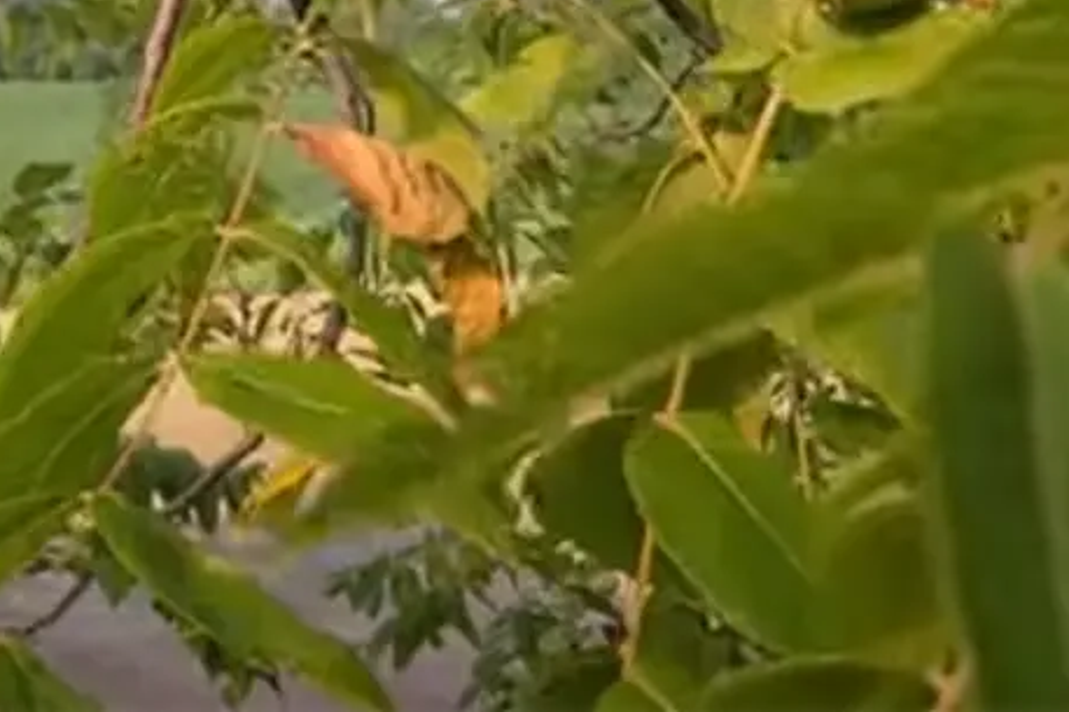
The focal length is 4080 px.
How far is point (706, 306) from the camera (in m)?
0.65
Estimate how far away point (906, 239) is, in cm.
65.8
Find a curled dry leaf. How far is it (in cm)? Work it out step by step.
Location: (388, 183)
Edges: (285, 122), (467, 232)
Size in pixels = √((467 - 285)² + (232 - 122)²) = 213 px
True size ≈ 5.4 cm
Depth = focal length × true size / size in pixels = 4080 × 5.4 / 213 = 103.4 cm
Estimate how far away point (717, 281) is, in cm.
64.5
